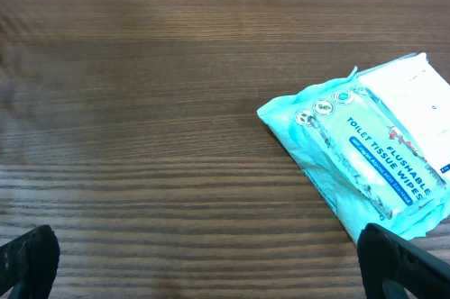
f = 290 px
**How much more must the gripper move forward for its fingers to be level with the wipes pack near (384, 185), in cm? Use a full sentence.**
Moving straight along its axis, the tool tip reaches the level of the wipes pack near (384, 185) after 7.3cm.

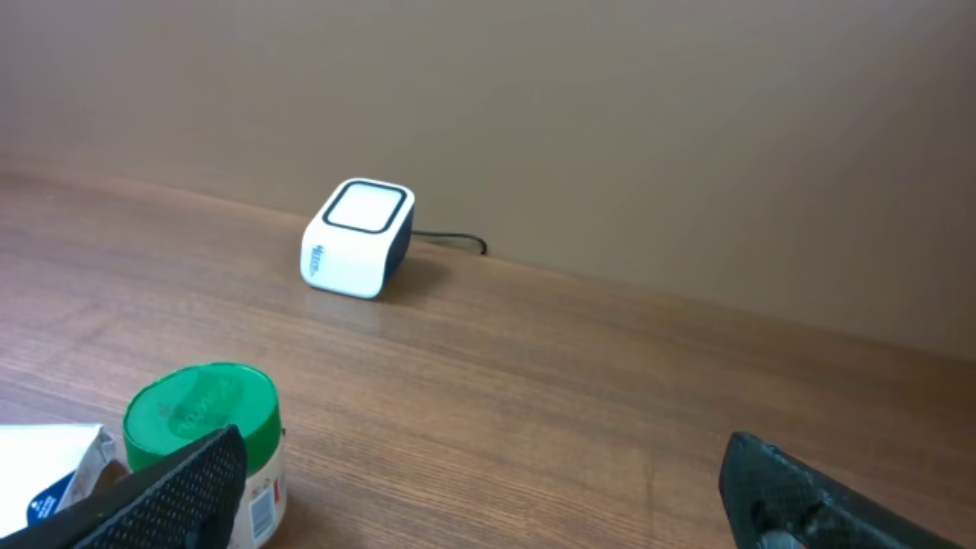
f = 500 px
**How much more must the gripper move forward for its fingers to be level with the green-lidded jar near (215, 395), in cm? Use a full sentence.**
Moving straight along its axis, the tool tip reaches the level of the green-lidded jar near (215, 395) after 11.8cm.

